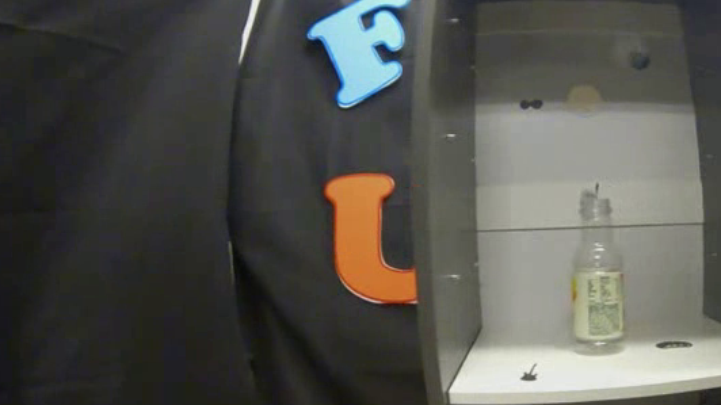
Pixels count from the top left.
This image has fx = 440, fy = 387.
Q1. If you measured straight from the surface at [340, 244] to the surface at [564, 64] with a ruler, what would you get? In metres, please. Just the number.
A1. 0.620

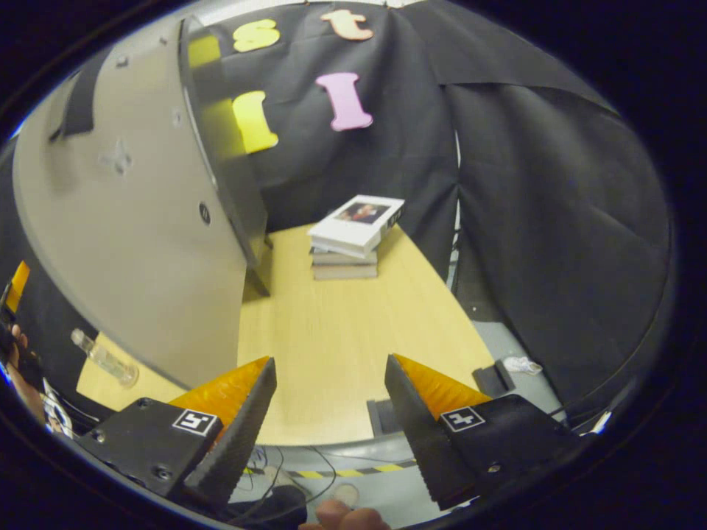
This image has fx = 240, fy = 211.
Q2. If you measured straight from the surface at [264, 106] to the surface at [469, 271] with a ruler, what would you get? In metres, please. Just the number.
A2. 1.215

